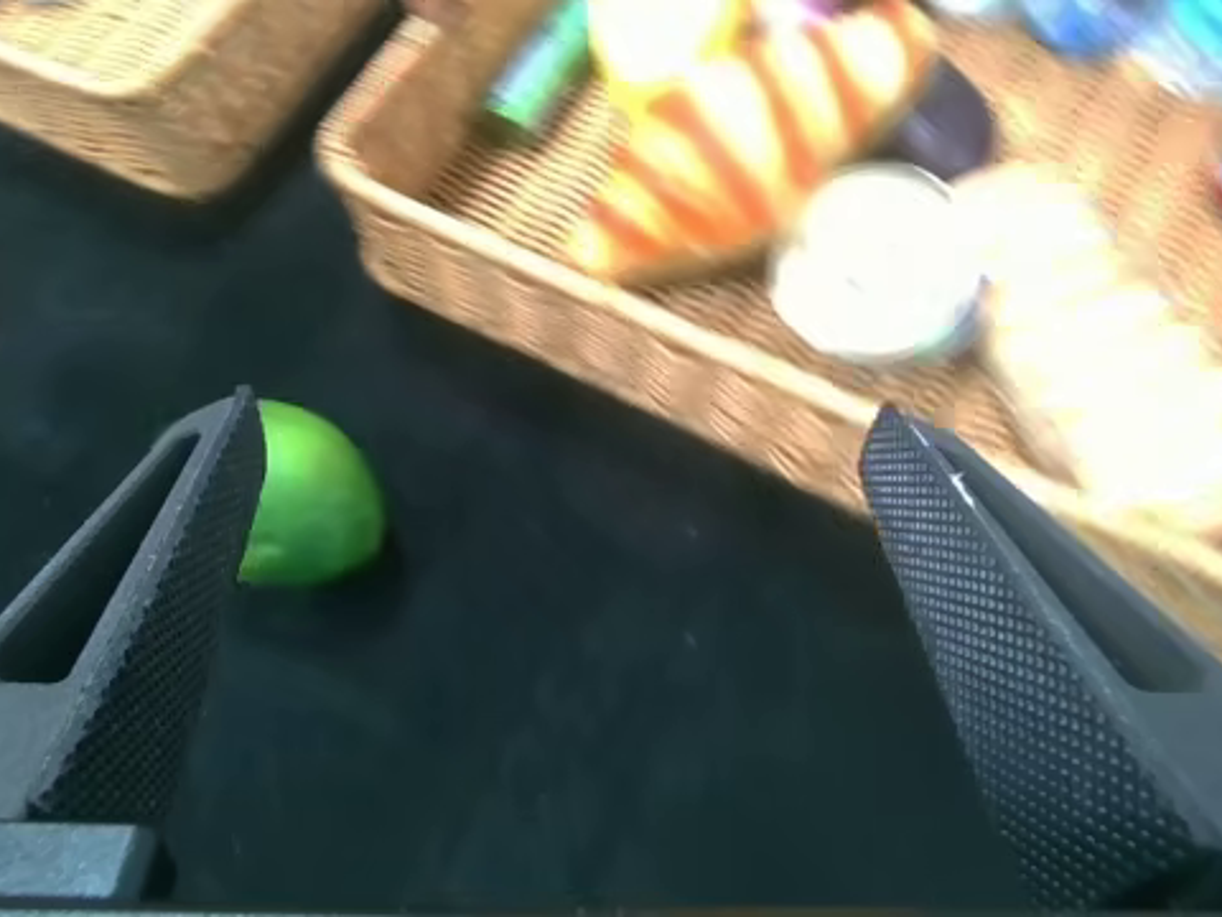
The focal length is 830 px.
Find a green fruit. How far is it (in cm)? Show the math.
Location: (316, 523)
Edges: (307, 585), (327, 421)
Size in pixels = sqrt((327 - 307)^2 + (585 - 421)^2) = 165 px
True size ≈ 5.8 cm
Depth = focal length * true size / size in pixels = 830 * 5.8 / 165 = 29.2 cm
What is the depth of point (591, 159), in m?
0.382
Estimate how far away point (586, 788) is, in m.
0.284
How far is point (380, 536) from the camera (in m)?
0.316
